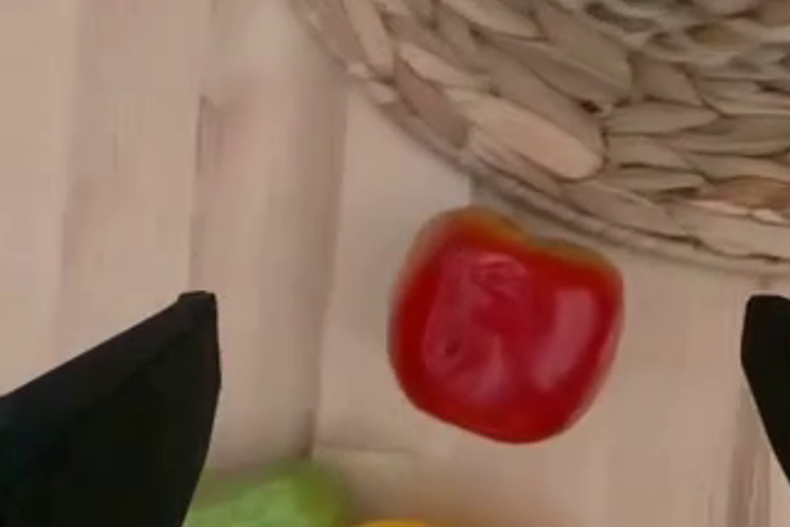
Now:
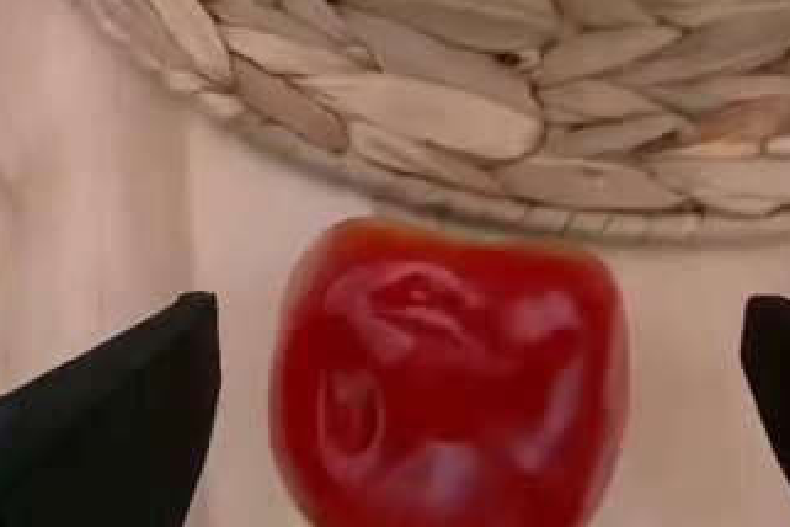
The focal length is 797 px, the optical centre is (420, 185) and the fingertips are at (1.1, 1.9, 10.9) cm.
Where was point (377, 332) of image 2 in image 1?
[470, 290]
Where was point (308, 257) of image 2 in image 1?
[430, 229]
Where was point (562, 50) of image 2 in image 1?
[629, 109]
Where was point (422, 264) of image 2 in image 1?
[505, 256]
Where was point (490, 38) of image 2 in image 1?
[581, 89]
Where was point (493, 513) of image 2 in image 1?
[515, 409]
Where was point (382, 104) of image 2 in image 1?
[495, 120]
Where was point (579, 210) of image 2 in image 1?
[614, 224]
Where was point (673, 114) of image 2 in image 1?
[696, 174]
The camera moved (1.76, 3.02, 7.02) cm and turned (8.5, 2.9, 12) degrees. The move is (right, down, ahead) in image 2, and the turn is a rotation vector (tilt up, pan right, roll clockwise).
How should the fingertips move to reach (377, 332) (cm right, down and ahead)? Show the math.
In image 1: (470, 290)
Lens distortion: small
Without the rotation = (470, 290) rotated by (-8.5, -2.9, -12) degrees = (465, 403)
Shift in x = 465 - 377 = 88 px
Pixels from centre = 465 - 420 = 45 px
Depth = (focal length * move right - pixels from centre * move ahead) / shift = (797 * 1.76 - 45 * 7.02) / 88 = (1402.72 - 315.9) / 88 = 1086.82 / 88 = 12.4 cm
Right of the camera = (x - centre x) * depth / focal length = (377 - 420) * 12.4 / 797 = -0.7 cm
Down from the camera = (y - centre y) * depth / focal length = (332 - 185) * 12.4 / 797 = 2.3 cm
From the fingertips = (right, down, depth) - fingertips = (-0.7, 2.3, 12.4) - (1.1, 1.9, 10.9) = (-1.8, 0.4, 1.5) cm
If I closed now, would that point be between the fingertips? maybe
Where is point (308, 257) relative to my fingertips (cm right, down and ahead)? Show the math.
In image 1: (430, 229)
Lens distortion: small
Without the rotation = (430, 229) rotated by (-8.5, -2.9, -12) degrees = (411, 350)
Shift in x = 411 - 308 = 103 px
Pixels from centre = 411 - 420 = -9 px
Depth = (focal length * move right - pixels from centre * move ahead) / shift = (797 * 1.76 - (-9) * 7.02) / 103 = (1402.72 - (-63.18)) / 103 = 1465.9 / 103 = 14.2 cm
Right of the camera = (x - centre x) * depth / focal length = (308 - 420) * 14.2 / 797 = -2.0 cm
Down from the camera = (y - centre y) * depth / focal length = (257 - 185) * 14.2 / 797 = 1.3 cm
From the fingertips = (right, down, depth) - fingertips = (-2.0, 1.3, 14.2) - (1.1, 1.9, 10.9) = (-3.1, -0.6, 3.3) cm
If I closed now, would that point be between the fingertips? no
